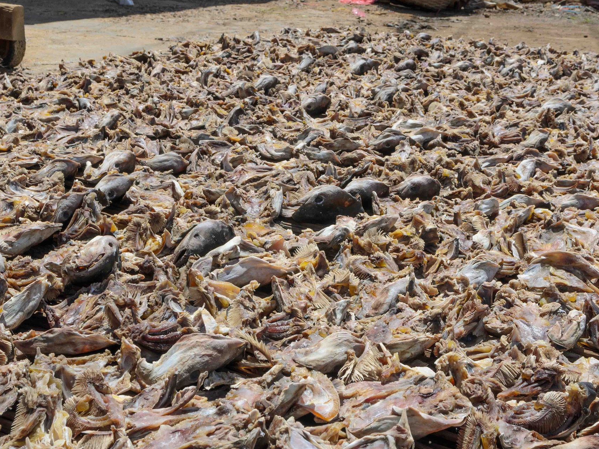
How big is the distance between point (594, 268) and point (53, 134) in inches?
137

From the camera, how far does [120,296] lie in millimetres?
2194

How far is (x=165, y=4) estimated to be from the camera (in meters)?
10.8

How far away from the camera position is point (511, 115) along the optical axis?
5.00 meters

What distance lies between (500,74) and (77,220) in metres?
5.31

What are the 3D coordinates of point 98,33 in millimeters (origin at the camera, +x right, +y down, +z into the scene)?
(-2754, -2622, 7728)

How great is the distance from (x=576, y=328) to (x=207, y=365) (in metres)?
1.38

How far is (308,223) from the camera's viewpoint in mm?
3112

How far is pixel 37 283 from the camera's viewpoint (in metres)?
2.15

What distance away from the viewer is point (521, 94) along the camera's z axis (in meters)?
5.62

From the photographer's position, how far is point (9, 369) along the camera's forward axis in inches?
71.0

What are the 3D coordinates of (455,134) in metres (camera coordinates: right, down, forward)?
(1.20, -0.69, 4.41)

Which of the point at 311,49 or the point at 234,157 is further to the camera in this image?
the point at 311,49

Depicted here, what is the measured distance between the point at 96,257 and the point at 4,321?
0.45 meters

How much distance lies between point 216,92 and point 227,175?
1879mm

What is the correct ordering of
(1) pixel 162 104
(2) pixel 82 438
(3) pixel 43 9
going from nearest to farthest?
(2) pixel 82 438 → (1) pixel 162 104 → (3) pixel 43 9

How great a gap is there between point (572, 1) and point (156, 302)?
14406 mm

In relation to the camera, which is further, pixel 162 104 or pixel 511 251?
pixel 162 104

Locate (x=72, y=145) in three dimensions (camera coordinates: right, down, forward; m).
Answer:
(-1.54, -0.54, 3.83)

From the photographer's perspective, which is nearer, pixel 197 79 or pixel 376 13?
pixel 197 79

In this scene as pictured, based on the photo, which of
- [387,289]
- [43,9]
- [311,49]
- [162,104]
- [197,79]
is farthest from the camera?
[43,9]

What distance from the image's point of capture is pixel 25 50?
6486 millimetres

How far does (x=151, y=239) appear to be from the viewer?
9.06 feet
